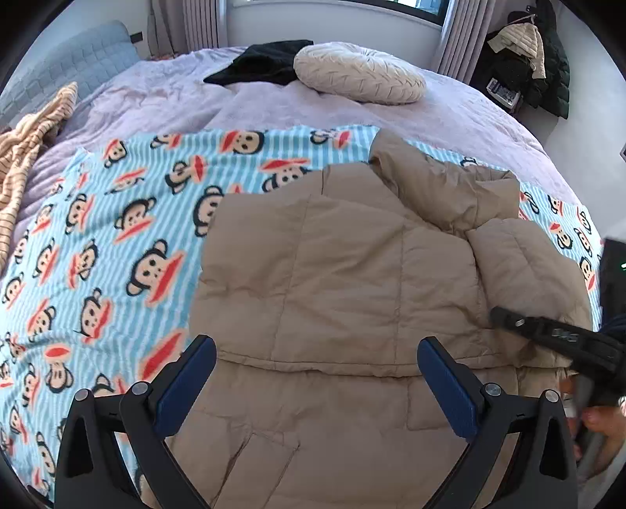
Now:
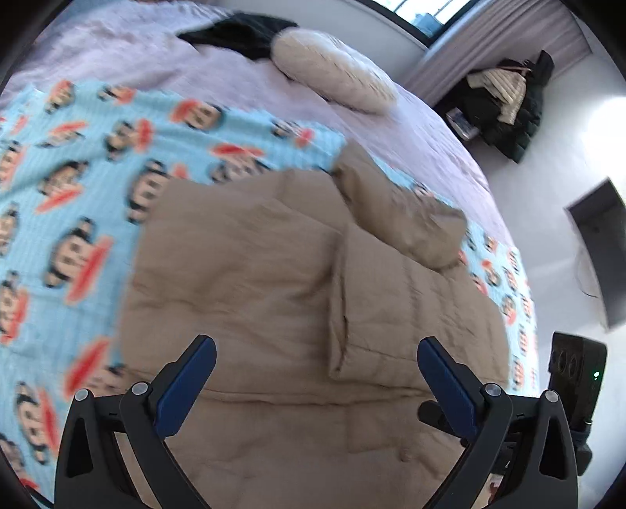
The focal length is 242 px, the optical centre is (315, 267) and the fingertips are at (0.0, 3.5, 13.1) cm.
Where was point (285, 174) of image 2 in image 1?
[322, 171]
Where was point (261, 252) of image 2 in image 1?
[308, 238]
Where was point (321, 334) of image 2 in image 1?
[373, 304]
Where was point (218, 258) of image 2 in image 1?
[271, 249]
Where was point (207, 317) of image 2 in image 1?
[266, 300]
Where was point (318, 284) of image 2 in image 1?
[366, 257]
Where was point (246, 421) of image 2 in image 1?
[300, 391]
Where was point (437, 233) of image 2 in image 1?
[487, 197]
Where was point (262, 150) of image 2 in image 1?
[305, 158]
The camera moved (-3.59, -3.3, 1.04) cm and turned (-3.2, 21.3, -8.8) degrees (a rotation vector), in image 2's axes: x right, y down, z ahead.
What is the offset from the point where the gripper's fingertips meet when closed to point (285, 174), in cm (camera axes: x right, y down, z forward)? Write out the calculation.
Same point in image 1: (322, 171)
Lens distortion: too large to triangulate
Estimated depth: about 23.8 cm
Right of the camera: about -3.2 cm
Down from the camera: about -9.7 cm
Offset = (right, down, depth) - fingertips = (-3.2, -9.7, 23.8) - (0.0, 3.5, 13.1) = (-3.2, -13.2, 10.7) cm
Between the fingers? no
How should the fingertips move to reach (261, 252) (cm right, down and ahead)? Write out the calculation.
Same point in image 1: (308, 238)
Lens distortion: small
Corrected for the turn = (308, 238) rotated by (3.2, -21.3, 8.8) degrees = (219, 213)
Shift in x = 219 - 261 = -42 px
Pixels from centre = 219 - 315 = -96 px
Depth = (focal length * move right - pixels from centre * move ahead) / shift = (242 * (-3.59) - (-96) * 1.04) / (-42) = (-868.78 - (-99.84)) / (-42) = -768.94 / (-42) = 18.3 cm
Right of the camera = (x - centre x) * depth / focal length = (261 - 315) * 18.3 / 242 = -4.1 cm
Down from the camera = (y - centre y) * depth / focal length = (252 - 267) * 18.3 / 242 = -1.1 cm
Offset = (right, down, depth) - fingertips = (-4.1, -1.1, 18.3) - (0.0, 3.5, 13.1) = (-4.1, -4.6, 5.2) cm
Between the fingers? no
